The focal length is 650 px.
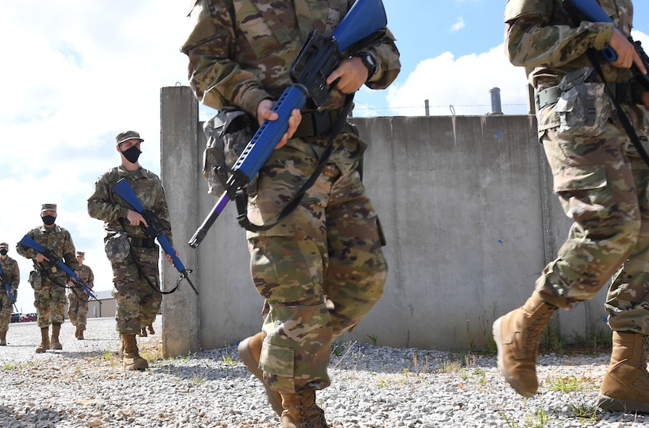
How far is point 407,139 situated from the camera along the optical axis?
22.7ft

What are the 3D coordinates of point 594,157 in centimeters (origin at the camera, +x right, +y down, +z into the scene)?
(107, -22, 271)

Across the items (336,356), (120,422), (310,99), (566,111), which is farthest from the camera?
(336,356)

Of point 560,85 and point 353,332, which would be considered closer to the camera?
point 560,85

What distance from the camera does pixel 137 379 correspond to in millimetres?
4919

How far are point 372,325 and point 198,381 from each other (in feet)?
8.01

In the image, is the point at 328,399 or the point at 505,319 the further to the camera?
the point at 328,399

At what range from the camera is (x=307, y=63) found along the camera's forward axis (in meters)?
2.34

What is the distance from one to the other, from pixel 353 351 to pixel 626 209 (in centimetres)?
396

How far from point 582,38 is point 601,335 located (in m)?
4.65

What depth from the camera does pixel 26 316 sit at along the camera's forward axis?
50.3 metres

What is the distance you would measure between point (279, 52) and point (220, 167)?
493 mm

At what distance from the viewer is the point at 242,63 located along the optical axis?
2.54m

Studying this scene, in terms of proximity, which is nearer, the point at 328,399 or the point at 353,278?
the point at 353,278

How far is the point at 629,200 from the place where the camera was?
8.68ft

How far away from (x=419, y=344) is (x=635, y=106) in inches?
160

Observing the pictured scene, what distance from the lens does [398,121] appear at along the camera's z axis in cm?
694

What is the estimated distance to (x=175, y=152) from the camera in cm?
680

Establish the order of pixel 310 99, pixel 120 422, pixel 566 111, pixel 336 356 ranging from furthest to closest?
pixel 336 356, pixel 120 422, pixel 566 111, pixel 310 99

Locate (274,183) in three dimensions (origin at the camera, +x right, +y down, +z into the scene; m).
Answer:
(-0.18, -0.11, 2.30)

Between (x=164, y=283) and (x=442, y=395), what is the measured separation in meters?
3.84

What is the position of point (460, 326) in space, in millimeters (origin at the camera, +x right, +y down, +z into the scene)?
(1364, 1148, 6673)

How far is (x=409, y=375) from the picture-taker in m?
4.73
